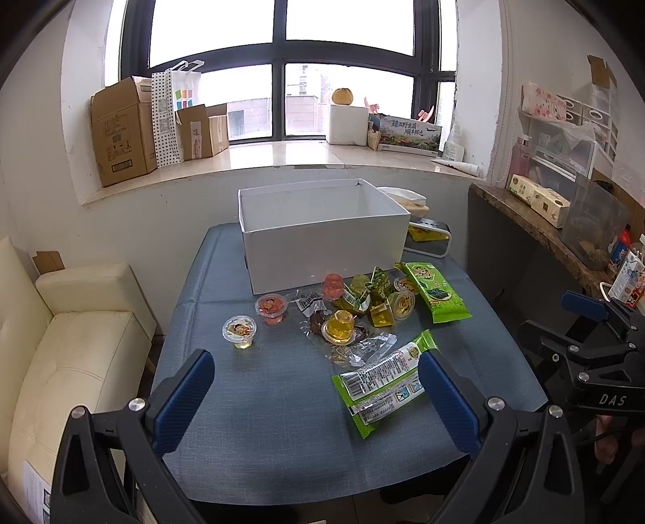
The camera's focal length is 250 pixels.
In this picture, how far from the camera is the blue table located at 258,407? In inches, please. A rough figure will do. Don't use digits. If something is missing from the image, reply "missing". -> ten inches
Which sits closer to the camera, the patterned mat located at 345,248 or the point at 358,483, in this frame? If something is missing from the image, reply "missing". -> missing
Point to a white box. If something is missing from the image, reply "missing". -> 323,238
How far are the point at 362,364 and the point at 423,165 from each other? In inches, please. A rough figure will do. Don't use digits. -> twenty-eight inches
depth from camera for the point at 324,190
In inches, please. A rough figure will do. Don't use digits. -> twenty-one inches
